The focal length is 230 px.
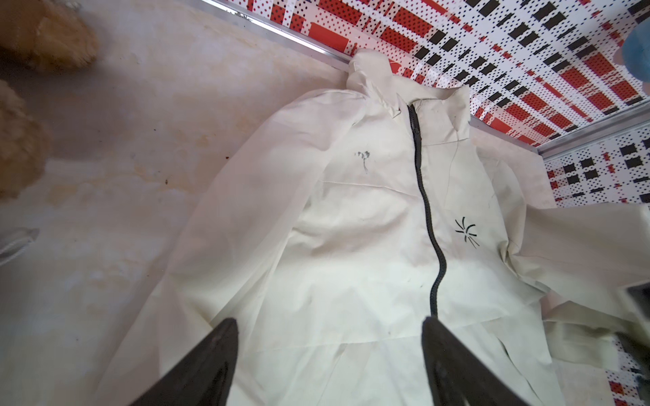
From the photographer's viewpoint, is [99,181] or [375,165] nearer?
[99,181]

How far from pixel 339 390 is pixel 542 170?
0.695 m

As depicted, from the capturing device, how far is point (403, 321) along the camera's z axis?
273 mm

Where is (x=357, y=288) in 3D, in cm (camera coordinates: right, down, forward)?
(3.2, 9.1, 25.3)

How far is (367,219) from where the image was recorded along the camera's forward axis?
28.1cm

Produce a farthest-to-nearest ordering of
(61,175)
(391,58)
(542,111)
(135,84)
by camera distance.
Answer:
(542,111), (391,58), (135,84), (61,175)

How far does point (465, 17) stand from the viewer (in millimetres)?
359

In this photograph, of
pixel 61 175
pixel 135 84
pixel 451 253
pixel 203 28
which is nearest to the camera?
pixel 61 175

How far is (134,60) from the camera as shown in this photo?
0.756 feet

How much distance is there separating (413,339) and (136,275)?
292mm

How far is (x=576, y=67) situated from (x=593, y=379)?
55.6cm

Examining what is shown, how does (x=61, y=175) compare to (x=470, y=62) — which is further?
(x=470, y=62)

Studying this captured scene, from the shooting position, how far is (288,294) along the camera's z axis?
0.222 meters

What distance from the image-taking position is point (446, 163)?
365 millimetres

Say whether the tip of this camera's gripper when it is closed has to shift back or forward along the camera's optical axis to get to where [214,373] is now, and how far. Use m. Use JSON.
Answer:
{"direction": "back", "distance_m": 0.017}

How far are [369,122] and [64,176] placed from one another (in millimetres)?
302

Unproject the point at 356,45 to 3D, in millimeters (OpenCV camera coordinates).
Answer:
(49, -254, 399)

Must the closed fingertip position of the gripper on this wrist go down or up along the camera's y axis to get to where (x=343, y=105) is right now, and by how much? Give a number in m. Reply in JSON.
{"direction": "up", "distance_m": 0.135}

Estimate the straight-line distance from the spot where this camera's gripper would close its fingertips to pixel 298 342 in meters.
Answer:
0.150

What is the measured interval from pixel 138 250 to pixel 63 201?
0.211 ft

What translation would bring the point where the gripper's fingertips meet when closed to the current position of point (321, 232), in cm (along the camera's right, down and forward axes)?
(-0.8, -1.7, 15.5)

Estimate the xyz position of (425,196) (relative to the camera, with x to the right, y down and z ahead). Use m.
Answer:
(0.143, -0.005, 0.338)

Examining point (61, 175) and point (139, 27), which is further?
point (139, 27)

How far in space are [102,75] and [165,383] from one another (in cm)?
27.7

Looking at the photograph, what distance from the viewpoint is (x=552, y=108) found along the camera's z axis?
1.724 ft

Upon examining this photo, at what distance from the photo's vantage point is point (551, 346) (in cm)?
38.2

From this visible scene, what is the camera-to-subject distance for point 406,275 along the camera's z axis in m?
0.279
